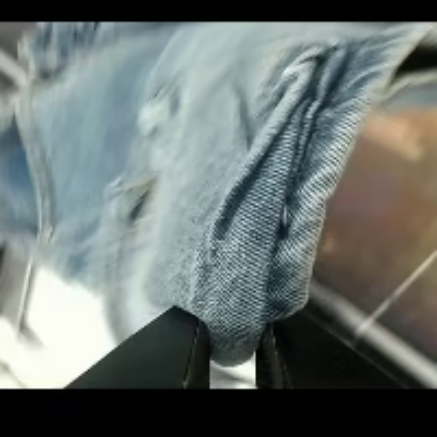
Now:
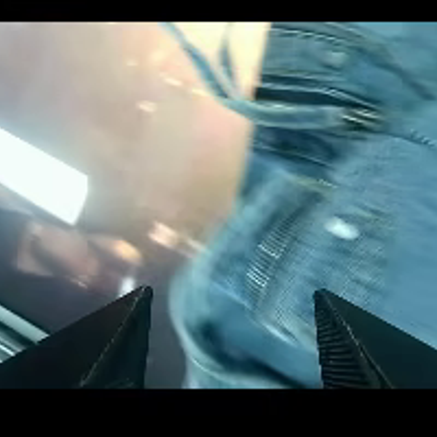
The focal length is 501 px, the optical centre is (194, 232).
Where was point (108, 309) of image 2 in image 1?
on the gripper
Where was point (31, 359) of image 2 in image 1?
on the gripper
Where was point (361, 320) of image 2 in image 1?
on the gripper
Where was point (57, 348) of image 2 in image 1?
on the gripper
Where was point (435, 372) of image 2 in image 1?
on the gripper
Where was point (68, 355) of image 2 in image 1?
on the gripper
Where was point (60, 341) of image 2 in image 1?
on the gripper
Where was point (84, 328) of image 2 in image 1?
on the gripper
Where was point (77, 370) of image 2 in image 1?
on the gripper
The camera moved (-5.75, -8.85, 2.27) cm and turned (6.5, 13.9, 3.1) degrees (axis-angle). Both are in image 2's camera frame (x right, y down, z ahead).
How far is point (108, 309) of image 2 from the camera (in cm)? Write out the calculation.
In image 1: it moves with the camera, so can't triangulate
Estimated depth ≈ 14.8 cm
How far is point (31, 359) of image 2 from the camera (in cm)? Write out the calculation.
In image 1: it moves with the camera, so can't triangulate
Estimated depth ≈ 11.4 cm
